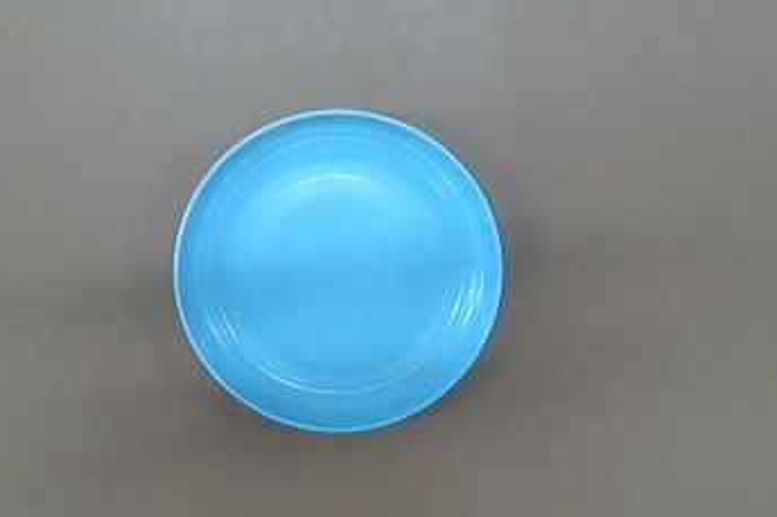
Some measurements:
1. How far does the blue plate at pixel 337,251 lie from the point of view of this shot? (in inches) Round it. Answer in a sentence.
The camera sees the blue plate at pixel 337,251 at a depth of 21 in.
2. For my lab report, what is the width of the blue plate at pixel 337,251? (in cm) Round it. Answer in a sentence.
In reality, the blue plate at pixel 337,251 is 20 cm wide.
